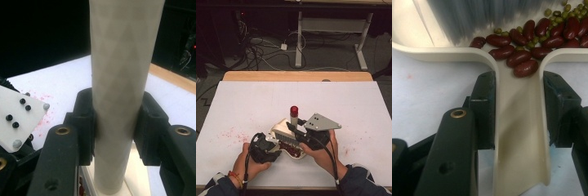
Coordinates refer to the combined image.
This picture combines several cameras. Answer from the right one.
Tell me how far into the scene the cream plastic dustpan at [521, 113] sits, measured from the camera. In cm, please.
10
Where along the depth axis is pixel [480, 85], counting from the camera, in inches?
3
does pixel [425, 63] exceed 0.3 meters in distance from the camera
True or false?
false
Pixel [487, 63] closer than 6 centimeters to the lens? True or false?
false
